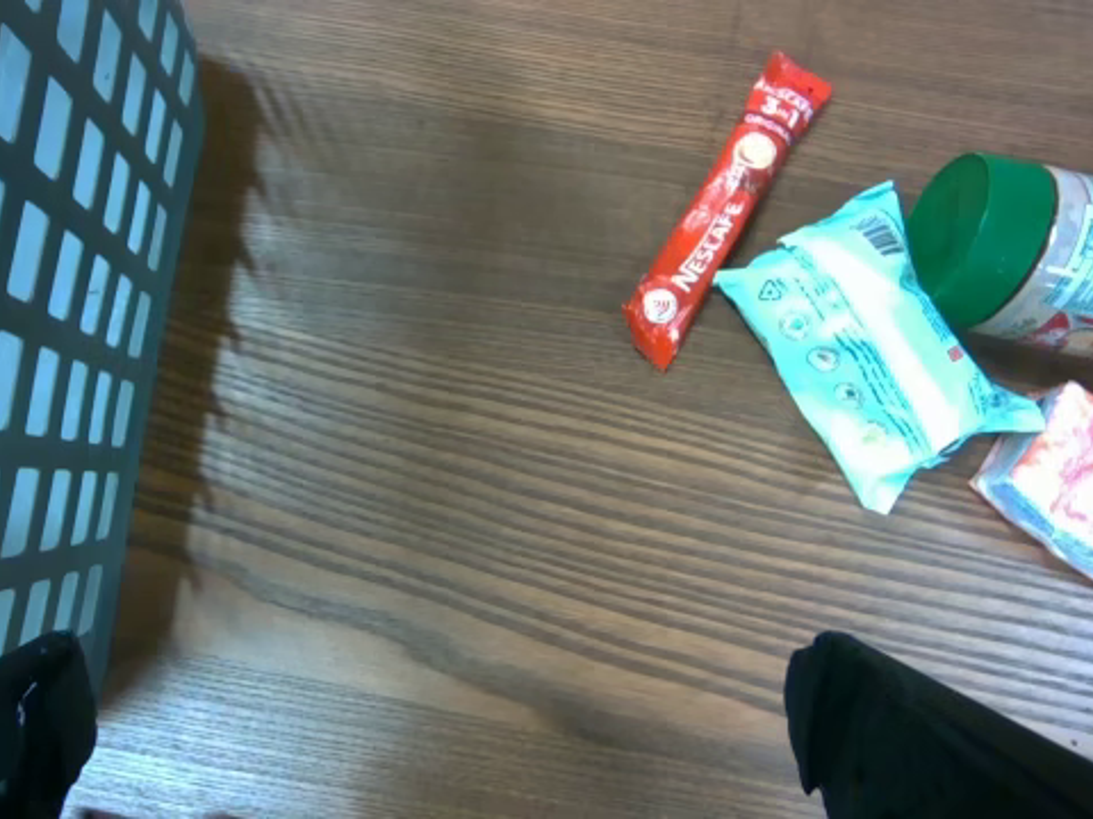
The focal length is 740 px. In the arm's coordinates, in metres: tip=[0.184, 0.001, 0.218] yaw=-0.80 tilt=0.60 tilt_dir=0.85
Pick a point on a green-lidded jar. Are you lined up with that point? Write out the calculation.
Green-lidded jar: at (1044, 242)
Going straight down, the gripper lands at: (474, 560)
Offset right in the picture ≈ 0.206 m
Offset up in the picture ≈ 0.120 m
Picture right, in the arm's axes = (cos(yaw), sin(yaw)) = (cos(-0.80), sin(-0.80)) = (0.697, -0.717)
Picture up, in the arm's axes = (-sin(yaw), cos(yaw)) = (0.717, 0.697)
Move = offset right × picture right + offset up × picture up = 0.206 × (0.697, -0.717) + 0.120 × (0.717, 0.697) = (0.230, -0.064) m
Goal = tip + move = (0.184, 0.001) + (0.230, -0.064) = (0.414, -0.063) m
Length of the move = √(0.230² + (-0.064)²) = 0.239 m
Lined up (within 0.02 m)? 0.239 ≥ 0.02, so no
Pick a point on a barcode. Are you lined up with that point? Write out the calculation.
Barcode: at (875, 228)
Going straight down, the gripper lands at: (474, 560)
Offset right in the picture ≈ 0.163 m
Offset up in the picture ≈ 0.138 m
Picture right, in the arm's axes = (cos(yaw), sin(yaw)) = (cos(-0.80), sin(-0.80)) = (0.697, -0.717)
Picture up, in the arm's axes = (-sin(yaw), cos(yaw)) = (0.717, 0.697)
Move = offset right × picture right + offset up × picture up = 0.163 × (0.697, -0.717) + 0.138 × (0.717, 0.697) = (0.213, -0.021) m
Goal = tip + move = (0.184, 0.001) + (0.213, -0.021) = (0.397, -0.020) m
Length of the move = √(0.213² + (-0.021)²) = 0.214 m
Lined up (within 0.02 m)? 0.214 ≥ 0.02, so no
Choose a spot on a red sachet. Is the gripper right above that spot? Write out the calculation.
Red sachet: at (791, 92)
Going straight down, the gripper lands at: (474, 560)
Offset right in the picture ≈ 0.142 m
Offset up in the picture ≈ 0.212 m
Picture right, in the arm's axes = (cos(yaw), sin(yaw)) = (cos(-0.80), sin(-0.80)) = (0.697, -0.717)
Picture up, in the arm's axes = (-sin(yaw), cos(yaw)) = (0.717, 0.697)
Move = offset right × picture right + offset up × picture up = 0.142 × (0.697, -0.717) + 0.212 × (0.717, 0.697) = (0.251, 0.046) m
Goal = tip + move = (0.184, 0.001) + (0.251, 0.046) = (0.435, 0.047) m
Length of the move = √(0.251² + 0.046²) = 0.255 m
Lined up (within 0.02 m)? 0.255 ≥ 0.02, so no
